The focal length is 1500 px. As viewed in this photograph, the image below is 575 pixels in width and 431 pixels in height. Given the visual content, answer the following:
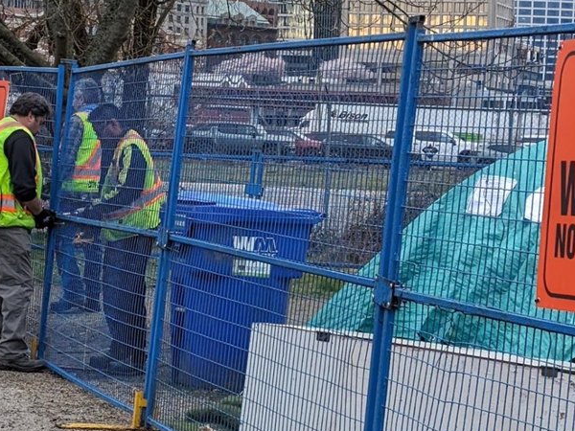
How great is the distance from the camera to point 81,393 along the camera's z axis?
956 cm

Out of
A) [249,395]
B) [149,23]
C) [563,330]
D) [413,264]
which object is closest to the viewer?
[563,330]

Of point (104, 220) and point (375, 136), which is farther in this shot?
point (104, 220)

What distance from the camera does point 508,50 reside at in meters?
5.25

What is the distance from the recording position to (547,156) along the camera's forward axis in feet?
16.1

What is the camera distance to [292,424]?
6.81 m

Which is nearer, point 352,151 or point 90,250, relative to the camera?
point 352,151

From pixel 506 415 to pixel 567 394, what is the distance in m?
0.31

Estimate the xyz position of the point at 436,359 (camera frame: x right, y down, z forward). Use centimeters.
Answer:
(57, 55, 569)

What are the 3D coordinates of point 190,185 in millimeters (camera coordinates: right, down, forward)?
(-525, -163, 8082)

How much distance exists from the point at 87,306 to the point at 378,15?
7.98 metres

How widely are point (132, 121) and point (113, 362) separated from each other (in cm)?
150

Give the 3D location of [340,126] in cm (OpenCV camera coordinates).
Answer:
(23, -38, 638)

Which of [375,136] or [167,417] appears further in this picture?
[167,417]

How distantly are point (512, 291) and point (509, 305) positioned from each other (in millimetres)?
64

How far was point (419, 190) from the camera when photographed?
5.71 meters

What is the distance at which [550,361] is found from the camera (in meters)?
5.33

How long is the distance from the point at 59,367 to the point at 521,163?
19.0 feet

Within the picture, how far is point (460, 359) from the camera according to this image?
5587mm

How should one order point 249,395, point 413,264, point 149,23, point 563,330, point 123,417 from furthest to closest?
point 149,23 → point 123,417 → point 249,395 → point 413,264 → point 563,330

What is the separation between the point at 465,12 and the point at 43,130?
6394 millimetres

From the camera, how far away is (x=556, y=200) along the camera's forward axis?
4828mm

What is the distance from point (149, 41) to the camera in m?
18.3
